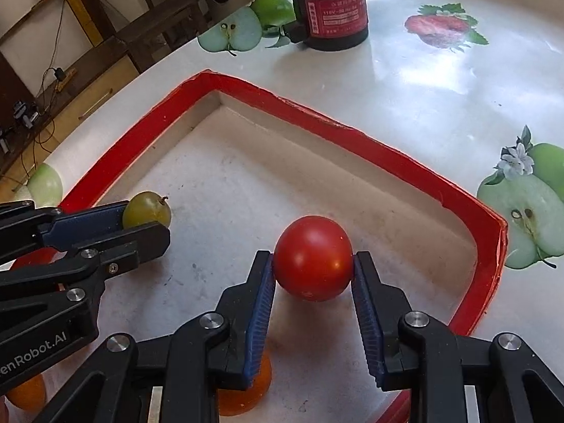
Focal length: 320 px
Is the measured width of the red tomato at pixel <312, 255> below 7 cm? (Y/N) Y
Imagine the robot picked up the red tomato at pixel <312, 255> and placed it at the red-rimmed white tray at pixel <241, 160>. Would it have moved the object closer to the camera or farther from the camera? Farther
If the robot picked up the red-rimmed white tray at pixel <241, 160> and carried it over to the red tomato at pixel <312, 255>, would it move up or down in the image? Down
